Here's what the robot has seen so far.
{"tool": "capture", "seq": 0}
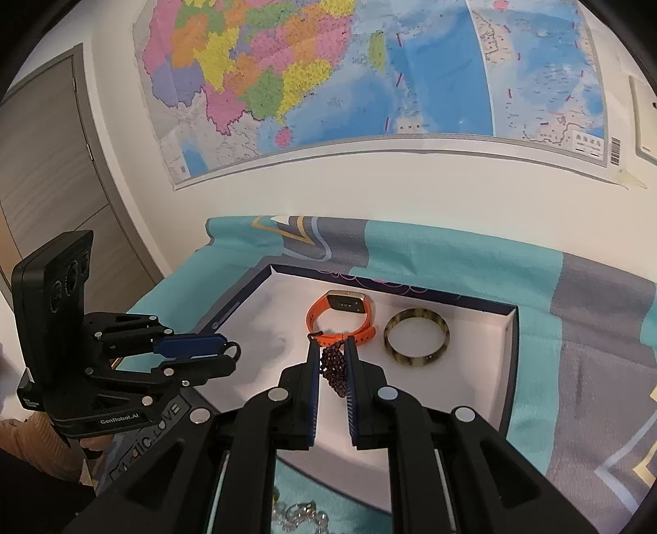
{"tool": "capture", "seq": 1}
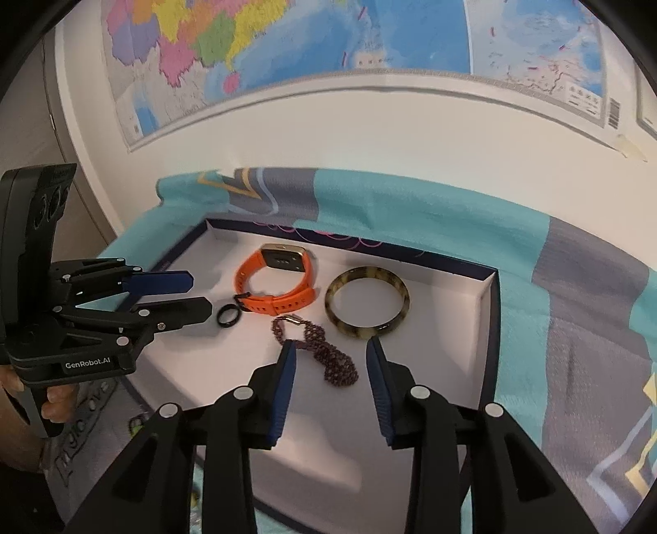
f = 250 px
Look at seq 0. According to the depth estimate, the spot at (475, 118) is 176 mm from the camera.
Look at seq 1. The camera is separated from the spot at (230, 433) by 57 mm.
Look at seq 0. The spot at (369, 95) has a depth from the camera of 218 mm.
